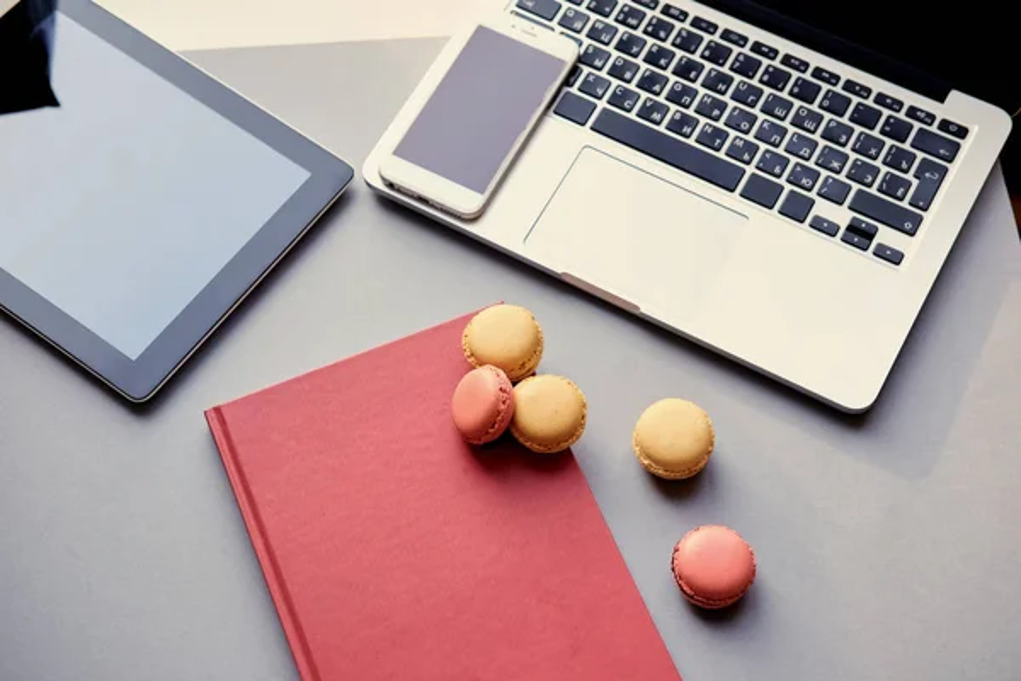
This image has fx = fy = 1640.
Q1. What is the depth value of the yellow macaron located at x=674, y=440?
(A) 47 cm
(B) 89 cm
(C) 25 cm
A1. (B) 89 cm

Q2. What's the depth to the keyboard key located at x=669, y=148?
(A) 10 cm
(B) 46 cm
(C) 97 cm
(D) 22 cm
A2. (C) 97 cm

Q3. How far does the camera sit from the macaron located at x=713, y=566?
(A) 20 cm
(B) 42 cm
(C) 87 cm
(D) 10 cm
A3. (C) 87 cm

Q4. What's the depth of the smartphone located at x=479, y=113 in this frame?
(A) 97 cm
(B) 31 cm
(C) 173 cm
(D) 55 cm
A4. (A) 97 cm

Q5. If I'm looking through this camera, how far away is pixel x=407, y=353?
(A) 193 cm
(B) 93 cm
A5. (B) 93 cm

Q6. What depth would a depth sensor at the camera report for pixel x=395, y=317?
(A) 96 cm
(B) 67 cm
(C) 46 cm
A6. (A) 96 cm

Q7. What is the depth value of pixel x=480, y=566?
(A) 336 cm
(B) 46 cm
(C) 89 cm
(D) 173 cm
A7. (C) 89 cm

